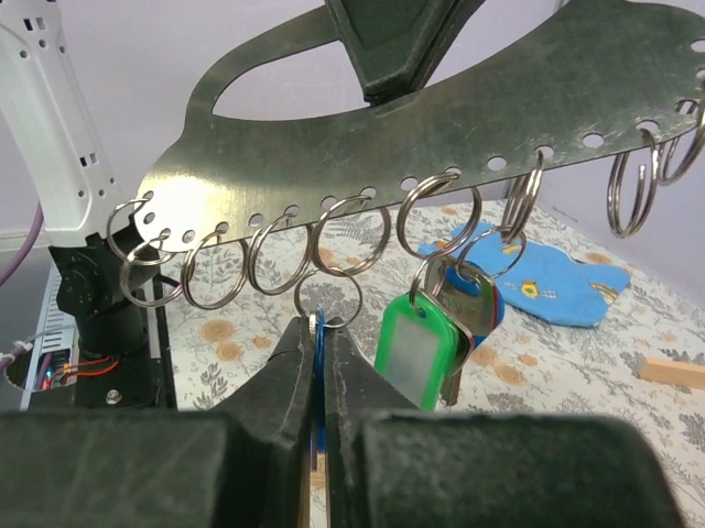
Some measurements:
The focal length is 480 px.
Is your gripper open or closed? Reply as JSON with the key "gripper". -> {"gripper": "closed"}
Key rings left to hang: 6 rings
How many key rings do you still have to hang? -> 6 rings
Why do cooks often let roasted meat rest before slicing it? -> Resting helps the meat keep more of its juices when it is cut.
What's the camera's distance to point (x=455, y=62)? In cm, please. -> From where the picture was taken, point (x=455, y=62) is about 81.6 centimeters away.
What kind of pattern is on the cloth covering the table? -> The tablecloth has a floral and leafy pattern.
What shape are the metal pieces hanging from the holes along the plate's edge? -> They are round rings.
